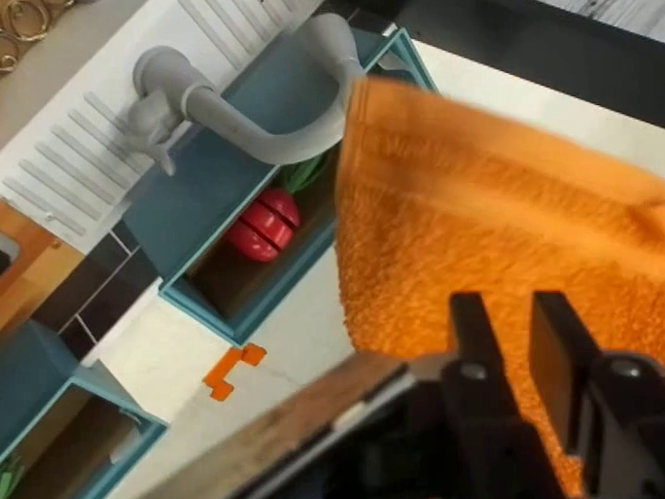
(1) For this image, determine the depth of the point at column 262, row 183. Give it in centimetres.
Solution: 53.1
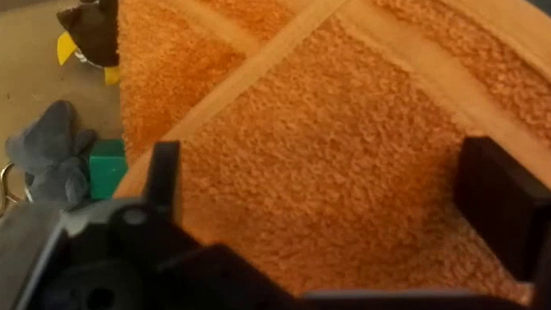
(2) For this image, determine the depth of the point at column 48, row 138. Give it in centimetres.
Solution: 36.4
